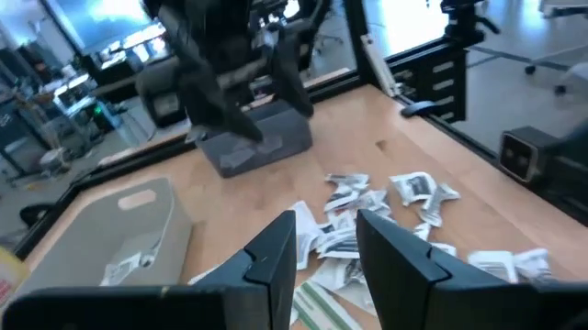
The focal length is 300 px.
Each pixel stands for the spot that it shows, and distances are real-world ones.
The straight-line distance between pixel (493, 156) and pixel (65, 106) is 490 cm.
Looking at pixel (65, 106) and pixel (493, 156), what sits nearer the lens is pixel (493, 156).
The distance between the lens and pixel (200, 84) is 25 cm.
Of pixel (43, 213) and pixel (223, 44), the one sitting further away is pixel (43, 213).
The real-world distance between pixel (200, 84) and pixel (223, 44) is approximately 5 cm.
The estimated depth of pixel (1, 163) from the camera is 360 cm.
